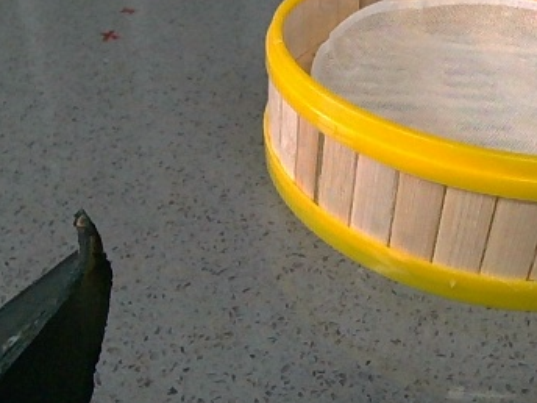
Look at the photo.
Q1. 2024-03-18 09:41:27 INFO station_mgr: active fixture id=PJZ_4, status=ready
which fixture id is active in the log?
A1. PJZ_4

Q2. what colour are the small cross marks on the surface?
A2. They're red.

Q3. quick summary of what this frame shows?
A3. A round wooden-slat basket with yellow rims and a pale mesh-like liner sits on a speckled grey surface, with a dark gripper tip at lower left and two small red marks at the top.

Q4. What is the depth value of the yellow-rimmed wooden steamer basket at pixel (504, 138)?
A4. 0.288 m

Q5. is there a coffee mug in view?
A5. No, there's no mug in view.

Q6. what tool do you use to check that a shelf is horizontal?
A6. A spirit level

